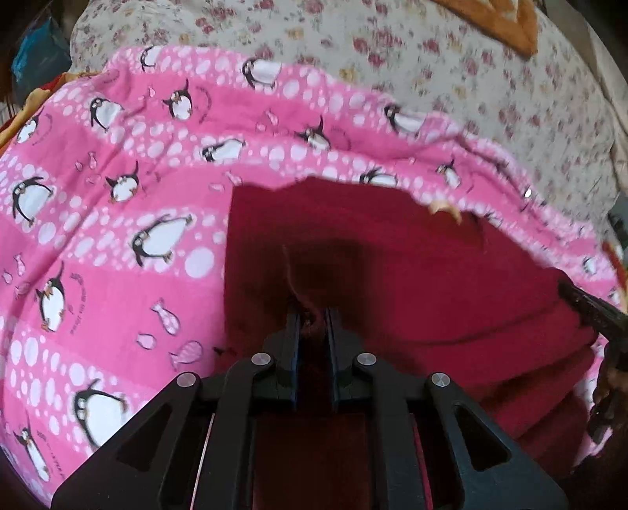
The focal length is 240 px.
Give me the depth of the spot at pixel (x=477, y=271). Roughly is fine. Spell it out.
One hundred eighty millimetres.

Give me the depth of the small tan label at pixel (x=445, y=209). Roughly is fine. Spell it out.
Two hundred thirty-eight millimetres.

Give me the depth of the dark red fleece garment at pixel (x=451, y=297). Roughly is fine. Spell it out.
One hundred fifty-nine millimetres.

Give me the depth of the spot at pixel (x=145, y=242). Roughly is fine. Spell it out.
One hundred fifty-four millimetres.

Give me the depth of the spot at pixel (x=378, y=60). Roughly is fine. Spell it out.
Two hundred thirty-eight millimetres.

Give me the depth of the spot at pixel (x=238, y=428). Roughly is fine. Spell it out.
Forty-eight millimetres.

